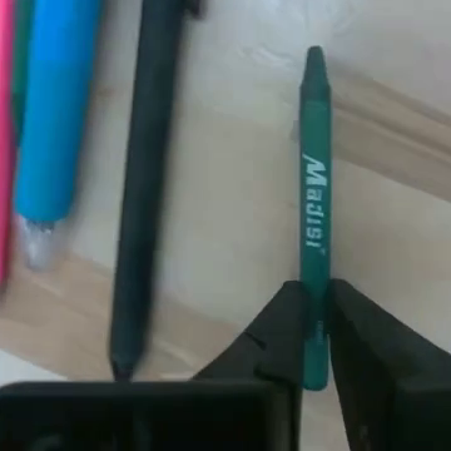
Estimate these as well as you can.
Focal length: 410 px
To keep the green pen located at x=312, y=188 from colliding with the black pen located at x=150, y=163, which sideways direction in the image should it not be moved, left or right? left
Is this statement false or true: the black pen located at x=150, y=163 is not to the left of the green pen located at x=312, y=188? false
